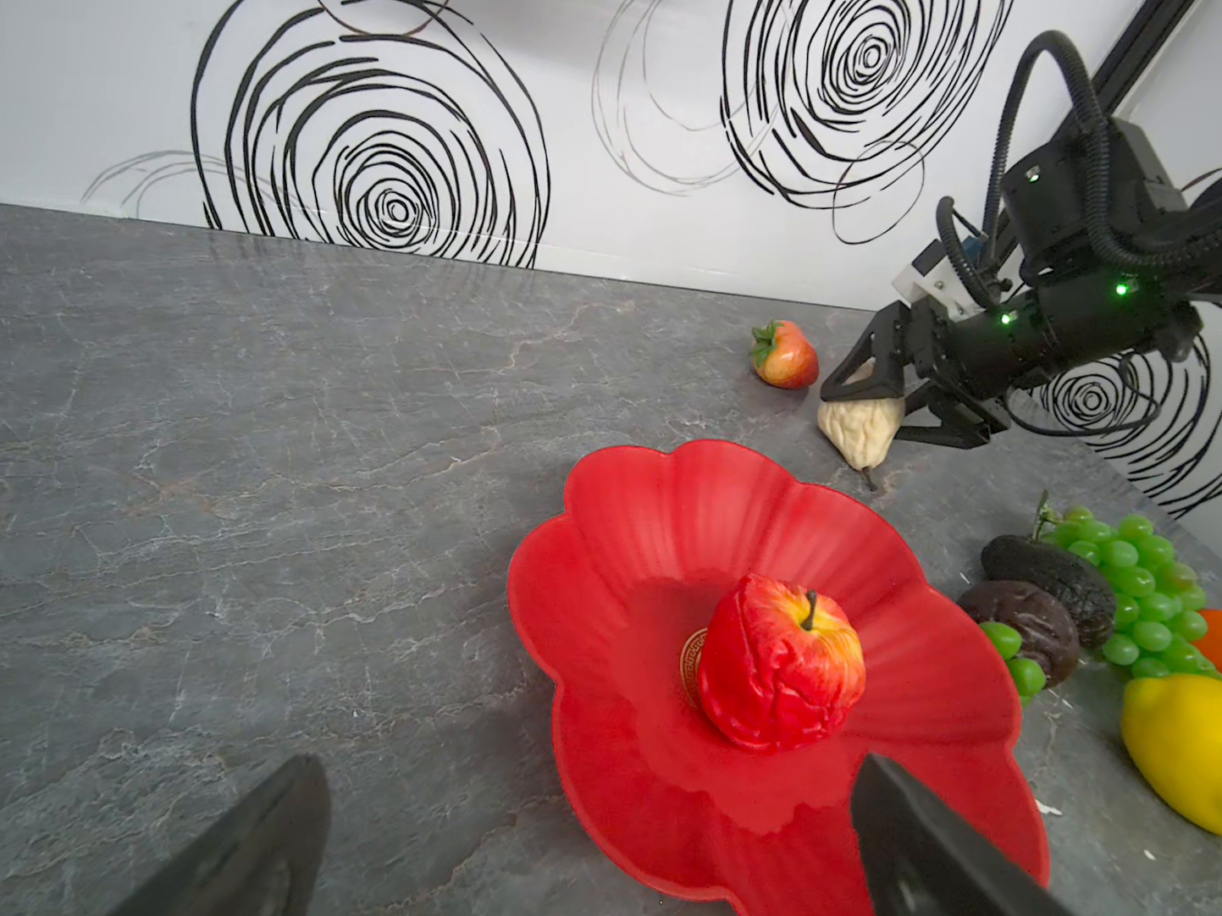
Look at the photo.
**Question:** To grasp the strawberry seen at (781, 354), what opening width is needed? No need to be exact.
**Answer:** 59 mm

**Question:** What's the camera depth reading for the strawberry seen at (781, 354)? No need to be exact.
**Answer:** 514 mm

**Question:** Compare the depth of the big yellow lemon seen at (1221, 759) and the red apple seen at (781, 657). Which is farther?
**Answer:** the big yellow lemon

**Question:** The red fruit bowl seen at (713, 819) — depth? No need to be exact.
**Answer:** 246 mm

